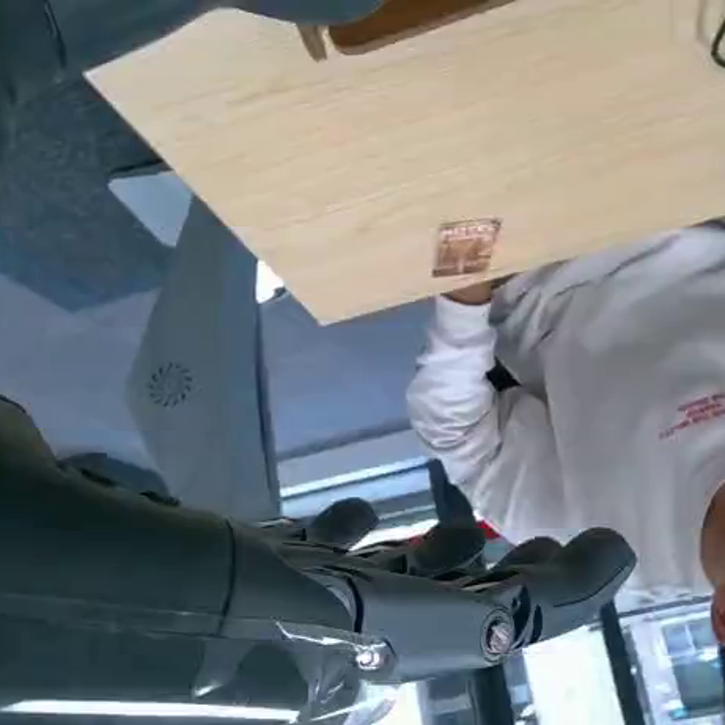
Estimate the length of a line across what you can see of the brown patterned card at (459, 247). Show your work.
Physical size ≈ 5.1 cm
Opposite edges: (437, 247), (493, 247)
Apparent size = 493 − 437 = 56 px
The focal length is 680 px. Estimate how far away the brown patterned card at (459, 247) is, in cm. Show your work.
Depth = focal length × physical size ÷ apparent size = 680 × 5.1 ÷ 56 = 61.9 cm
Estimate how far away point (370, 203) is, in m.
0.517
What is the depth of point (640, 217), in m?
0.614
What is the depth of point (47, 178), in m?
1.373
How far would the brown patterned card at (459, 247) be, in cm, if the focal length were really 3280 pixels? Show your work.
Depth = focal length × physical size ÷ apparent size = 3280 × 5.1 ÷ 56 = 298.7 cm
